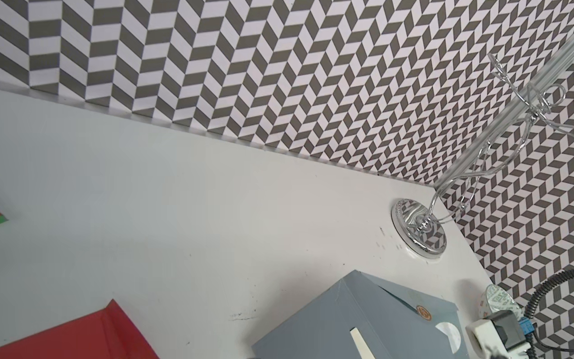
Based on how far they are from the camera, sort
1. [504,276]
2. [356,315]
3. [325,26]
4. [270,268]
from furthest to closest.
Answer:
[504,276], [325,26], [270,268], [356,315]

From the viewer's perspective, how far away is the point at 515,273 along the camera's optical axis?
64.0 cm

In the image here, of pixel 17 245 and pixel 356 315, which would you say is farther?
pixel 17 245

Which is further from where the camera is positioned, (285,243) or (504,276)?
(504,276)

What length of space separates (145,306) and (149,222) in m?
0.097

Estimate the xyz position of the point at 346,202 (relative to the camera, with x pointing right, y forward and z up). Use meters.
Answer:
(0.123, 0.596, -0.044)

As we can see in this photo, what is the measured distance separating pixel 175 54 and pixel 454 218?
76.0 centimetres

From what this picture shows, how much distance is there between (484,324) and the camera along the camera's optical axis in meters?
0.264

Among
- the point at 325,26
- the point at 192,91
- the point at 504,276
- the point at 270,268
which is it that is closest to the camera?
the point at 270,268

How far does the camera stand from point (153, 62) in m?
0.456

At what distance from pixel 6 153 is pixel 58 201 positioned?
0.235 feet

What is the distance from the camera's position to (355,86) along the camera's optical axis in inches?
21.48

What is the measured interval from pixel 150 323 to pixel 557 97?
0.888 metres

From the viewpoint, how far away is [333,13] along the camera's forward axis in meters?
0.450

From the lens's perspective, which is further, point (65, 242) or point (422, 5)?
point (422, 5)

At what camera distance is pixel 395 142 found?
0.671 metres

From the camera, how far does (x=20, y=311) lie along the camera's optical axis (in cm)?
30.5

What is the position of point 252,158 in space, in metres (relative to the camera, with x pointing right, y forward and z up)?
(-0.051, 0.540, 0.030)

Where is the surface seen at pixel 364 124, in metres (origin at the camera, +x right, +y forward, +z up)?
(0.167, 0.614, 0.106)

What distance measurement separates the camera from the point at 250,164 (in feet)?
1.738

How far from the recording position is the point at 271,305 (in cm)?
38.6

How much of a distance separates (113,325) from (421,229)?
526 mm

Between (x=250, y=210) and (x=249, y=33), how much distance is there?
23.5 cm
